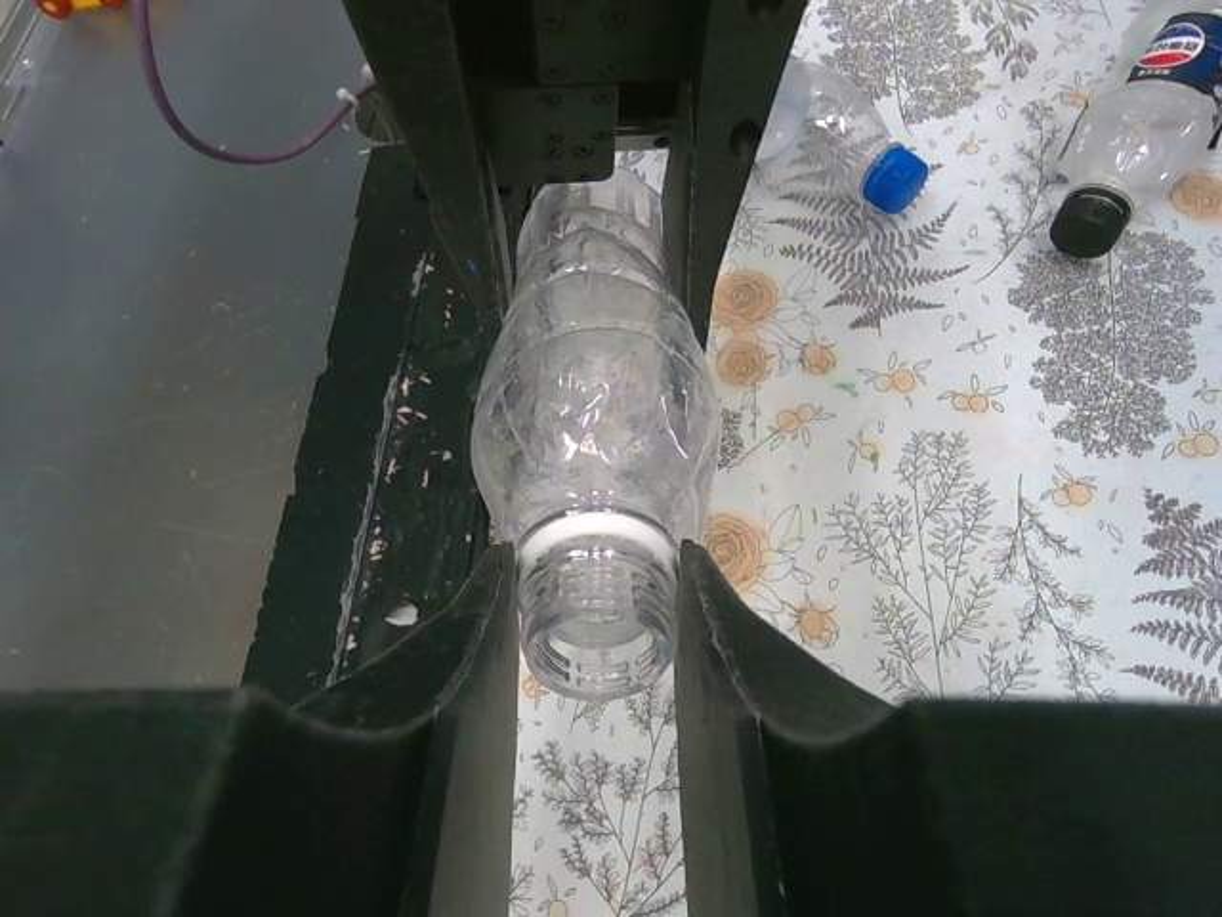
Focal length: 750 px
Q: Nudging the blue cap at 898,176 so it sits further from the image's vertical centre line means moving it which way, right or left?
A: right
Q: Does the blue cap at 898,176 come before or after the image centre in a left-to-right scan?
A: after
